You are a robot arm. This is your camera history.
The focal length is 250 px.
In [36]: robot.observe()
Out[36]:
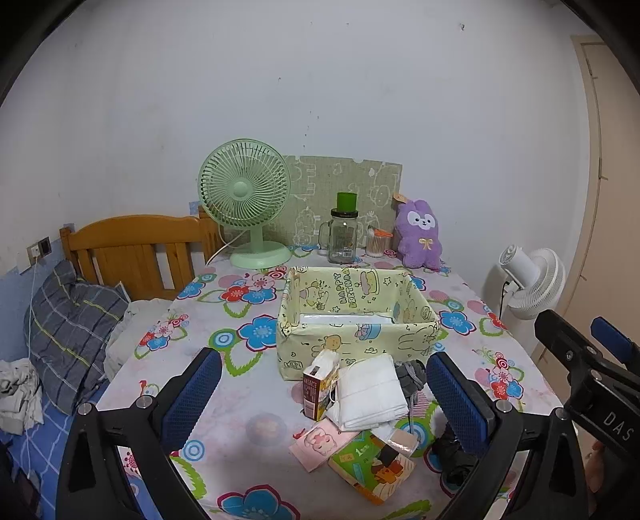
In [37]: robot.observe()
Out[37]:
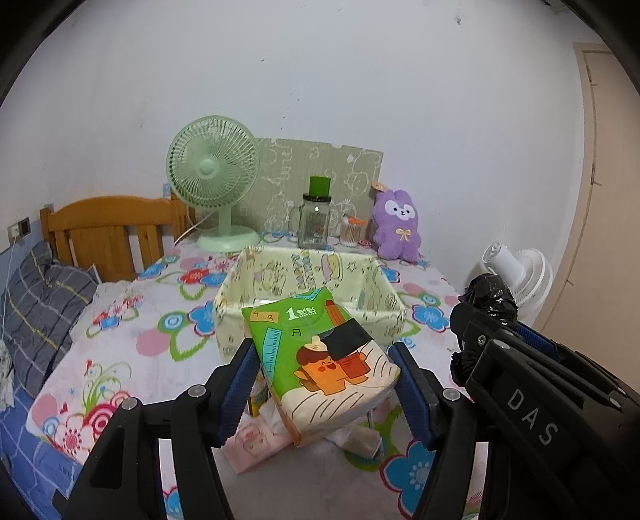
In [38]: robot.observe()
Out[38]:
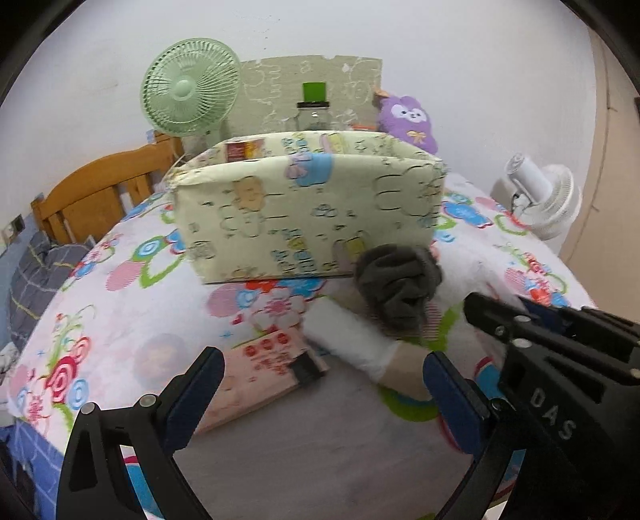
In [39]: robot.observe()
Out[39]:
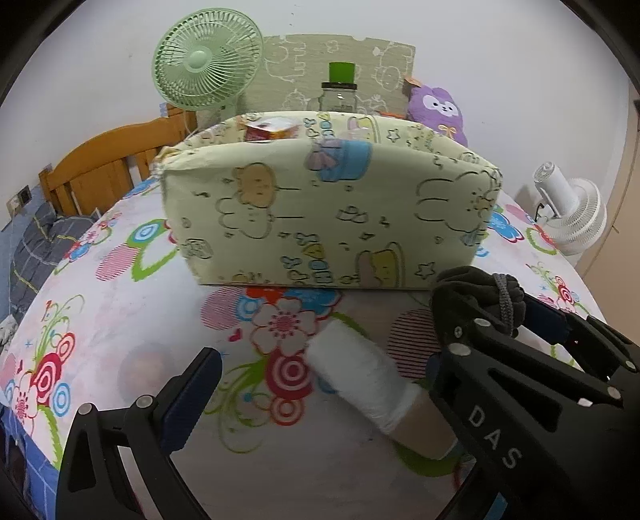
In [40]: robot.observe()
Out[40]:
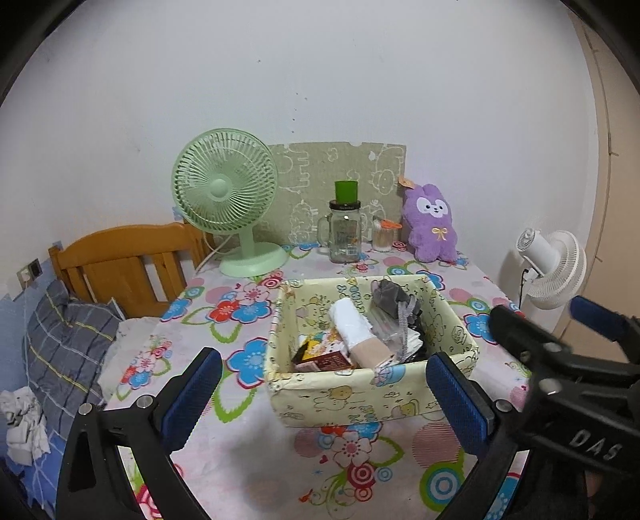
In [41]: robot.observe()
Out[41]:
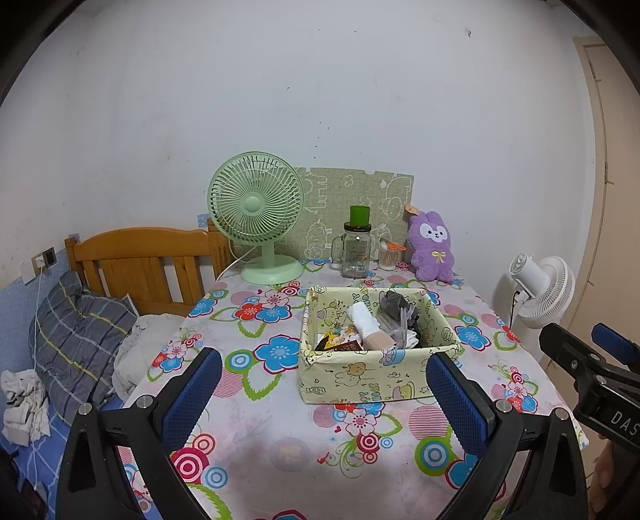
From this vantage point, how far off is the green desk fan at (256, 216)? Approx. 49.6cm.
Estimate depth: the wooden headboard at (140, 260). Approx. 74.0cm.
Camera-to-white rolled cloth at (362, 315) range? Approx. 30.9cm.
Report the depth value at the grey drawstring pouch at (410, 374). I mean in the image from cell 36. Approx. 25.9cm.
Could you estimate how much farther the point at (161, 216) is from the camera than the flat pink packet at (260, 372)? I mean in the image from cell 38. Approx. 19.6cm.
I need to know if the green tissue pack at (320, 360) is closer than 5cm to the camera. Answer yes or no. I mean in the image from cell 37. No.
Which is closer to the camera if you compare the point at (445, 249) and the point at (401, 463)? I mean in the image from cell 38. The point at (401, 463).
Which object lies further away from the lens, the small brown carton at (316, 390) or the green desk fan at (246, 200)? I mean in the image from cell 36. The green desk fan.
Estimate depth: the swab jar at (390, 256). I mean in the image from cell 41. Approx. 68.9cm.
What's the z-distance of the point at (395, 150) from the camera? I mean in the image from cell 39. Approx. 9.7cm.
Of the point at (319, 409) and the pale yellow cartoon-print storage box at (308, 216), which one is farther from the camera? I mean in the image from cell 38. The pale yellow cartoon-print storage box at (308, 216).
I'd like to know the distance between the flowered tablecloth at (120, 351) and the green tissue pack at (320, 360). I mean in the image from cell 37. Approx. 31.5cm.
